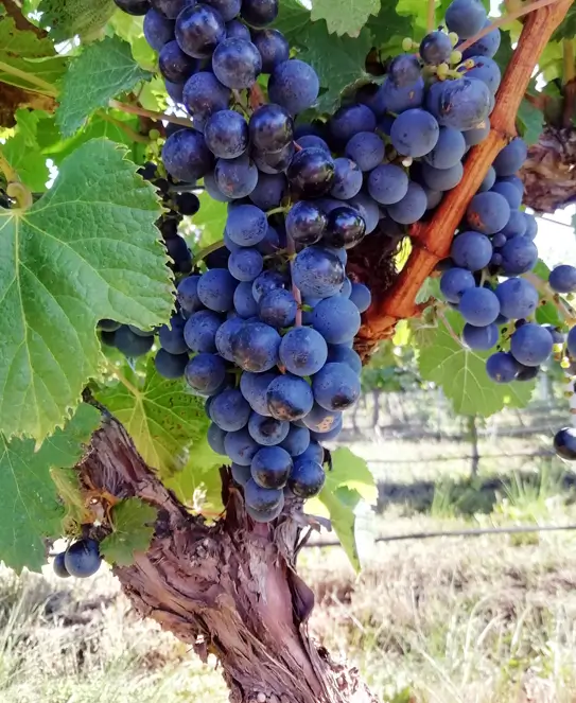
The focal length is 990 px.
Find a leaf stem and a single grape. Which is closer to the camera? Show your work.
Leaf stem: at (150, 113), depth ≈ 30.4 cm
Single grape: at (461, 104), depth ≈ 26.7 cm
Comparison: 26.7 < 30.4
Answer: single grape
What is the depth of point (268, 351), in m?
0.266
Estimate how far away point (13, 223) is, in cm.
29.2
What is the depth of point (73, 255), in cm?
27.7
